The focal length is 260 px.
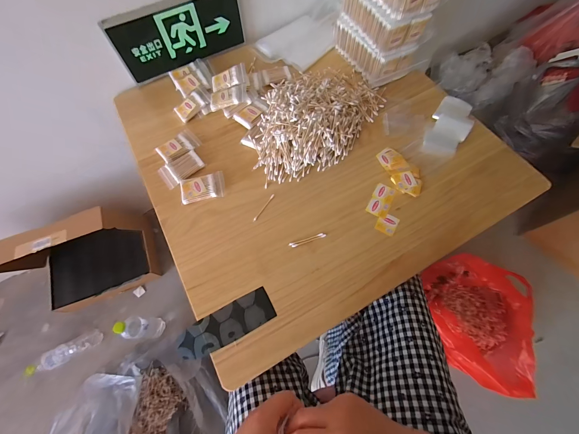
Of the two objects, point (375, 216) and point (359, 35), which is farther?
point (359, 35)

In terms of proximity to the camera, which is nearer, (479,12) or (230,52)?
(230,52)

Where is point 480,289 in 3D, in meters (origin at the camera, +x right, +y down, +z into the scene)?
(0.757, 0.288, 1.020)

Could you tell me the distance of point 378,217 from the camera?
0.547 m

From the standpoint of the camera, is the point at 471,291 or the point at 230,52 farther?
the point at 471,291

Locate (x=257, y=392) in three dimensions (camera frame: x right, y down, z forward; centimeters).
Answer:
(-5.5, 29.9, 43.6)

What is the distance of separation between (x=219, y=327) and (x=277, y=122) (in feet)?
1.442

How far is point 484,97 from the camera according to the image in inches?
55.12

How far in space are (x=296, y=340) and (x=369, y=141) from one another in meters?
0.480

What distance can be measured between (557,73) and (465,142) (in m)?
1.055

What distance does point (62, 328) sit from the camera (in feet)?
3.106

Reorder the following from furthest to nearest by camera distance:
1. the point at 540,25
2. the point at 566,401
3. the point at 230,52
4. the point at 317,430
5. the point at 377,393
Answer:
the point at 540,25 → the point at 566,401 → the point at 230,52 → the point at 377,393 → the point at 317,430

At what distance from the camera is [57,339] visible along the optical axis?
93.2 cm

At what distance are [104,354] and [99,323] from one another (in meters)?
0.112

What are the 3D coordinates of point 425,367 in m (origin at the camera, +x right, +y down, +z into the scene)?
(0.231, 0.254, 0.435)

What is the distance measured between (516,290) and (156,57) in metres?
1.274

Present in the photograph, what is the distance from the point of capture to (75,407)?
30.61 inches

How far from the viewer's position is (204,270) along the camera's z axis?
50.4cm

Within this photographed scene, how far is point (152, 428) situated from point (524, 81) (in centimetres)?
208.3

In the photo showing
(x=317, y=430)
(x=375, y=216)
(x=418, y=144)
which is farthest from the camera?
(x=418, y=144)

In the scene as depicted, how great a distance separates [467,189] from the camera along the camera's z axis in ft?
1.934

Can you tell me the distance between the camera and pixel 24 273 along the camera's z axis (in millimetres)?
1046

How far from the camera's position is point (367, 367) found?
493mm
